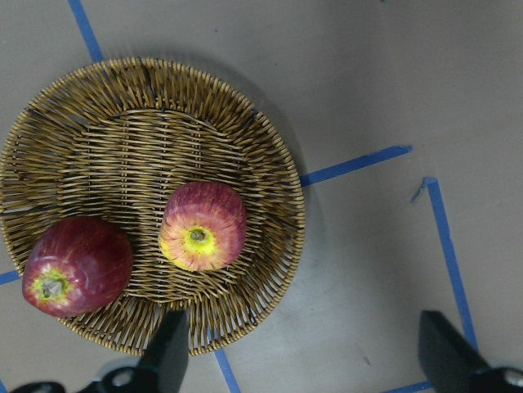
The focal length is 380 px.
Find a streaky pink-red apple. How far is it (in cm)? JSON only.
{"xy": [204, 223], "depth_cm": 27.3}
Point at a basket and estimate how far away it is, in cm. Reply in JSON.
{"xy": [124, 130], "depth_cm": 32.9}
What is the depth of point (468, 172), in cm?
33.0
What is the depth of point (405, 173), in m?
0.332
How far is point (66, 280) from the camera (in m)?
0.277
